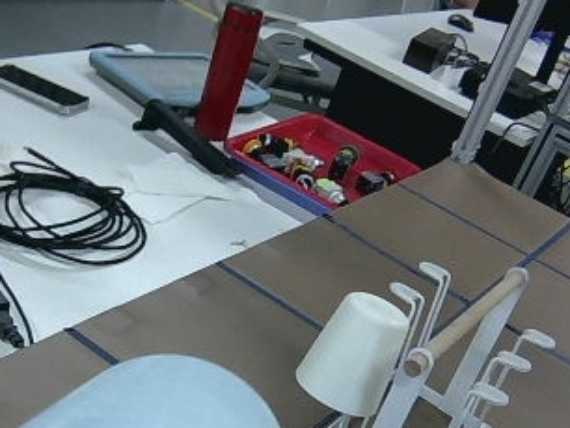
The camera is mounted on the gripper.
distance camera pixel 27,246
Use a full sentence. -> Pixel 27,246 is at a depth of 104.3 cm.
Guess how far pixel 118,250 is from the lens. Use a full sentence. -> The distance from the camera to pixel 118,250 comes out to 109.8 cm.
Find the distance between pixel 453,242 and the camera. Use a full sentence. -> In this image, the depth of pixel 453,242 is roughly 125.6 cm.
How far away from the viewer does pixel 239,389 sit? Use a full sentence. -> Pixel 239,389 is at a depth of 20.1 cm.
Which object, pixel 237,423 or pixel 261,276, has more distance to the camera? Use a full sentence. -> Of pixel 237,423 and pixel 261,276, the camera is farther from pixel 261,276.
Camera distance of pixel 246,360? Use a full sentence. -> From the viewpoint of this photo, pixel 246,360 is 85.1 cm away.
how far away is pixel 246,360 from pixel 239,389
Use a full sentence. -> Pixel 239,389 and pixel 246,360 sit about 65.9 cm from each other.
